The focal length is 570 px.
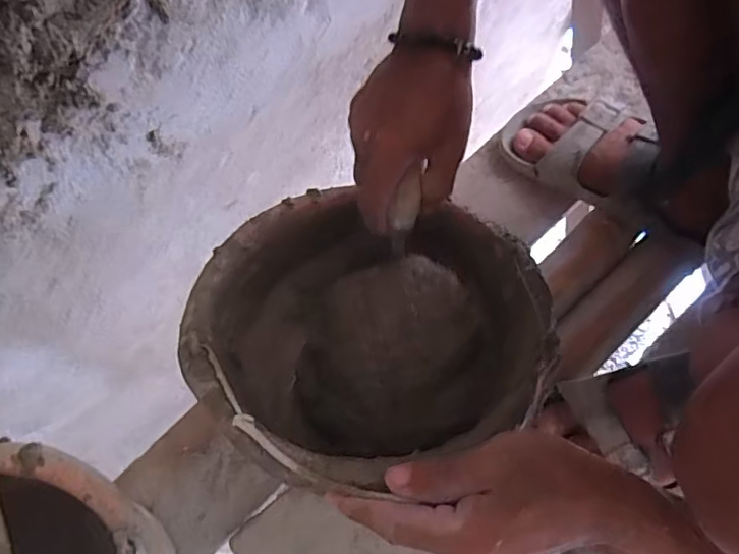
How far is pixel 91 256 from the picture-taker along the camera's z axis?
802 mm

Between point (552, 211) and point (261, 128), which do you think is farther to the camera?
point (261, 128)

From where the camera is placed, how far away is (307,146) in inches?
37.70

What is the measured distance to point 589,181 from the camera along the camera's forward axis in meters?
0.558

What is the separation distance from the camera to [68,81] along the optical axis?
56.0cm

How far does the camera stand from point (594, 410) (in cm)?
50.4

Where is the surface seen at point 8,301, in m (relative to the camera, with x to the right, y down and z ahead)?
(-0.481, 0.033, 0.760)

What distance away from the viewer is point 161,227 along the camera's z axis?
864mm

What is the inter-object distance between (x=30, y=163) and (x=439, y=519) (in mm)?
564

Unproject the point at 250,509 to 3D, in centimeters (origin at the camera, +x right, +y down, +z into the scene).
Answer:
(-11.1, 21.8, 53.4)

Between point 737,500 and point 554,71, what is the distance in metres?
1.528

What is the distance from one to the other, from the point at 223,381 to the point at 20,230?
46.4cm

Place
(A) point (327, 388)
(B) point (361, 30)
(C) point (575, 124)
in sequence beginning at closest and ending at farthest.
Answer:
(A) point (327, 388)
(C) point (575, 124)
(B) point (361, 30)

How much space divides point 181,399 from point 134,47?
1176 millimetres

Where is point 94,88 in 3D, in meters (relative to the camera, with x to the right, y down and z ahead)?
(-0.281, -0.193, 0.583)

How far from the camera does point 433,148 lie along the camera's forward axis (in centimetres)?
38.3

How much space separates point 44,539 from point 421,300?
15.84 inches

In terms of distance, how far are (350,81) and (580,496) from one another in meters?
0.749

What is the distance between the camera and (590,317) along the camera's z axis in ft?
1.909

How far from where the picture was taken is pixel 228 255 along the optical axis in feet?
1.421

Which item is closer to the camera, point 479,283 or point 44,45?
point 479,283

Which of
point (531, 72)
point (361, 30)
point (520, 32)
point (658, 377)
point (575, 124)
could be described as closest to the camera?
point (658, 377)

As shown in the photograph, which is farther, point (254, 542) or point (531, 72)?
point (531, 72)
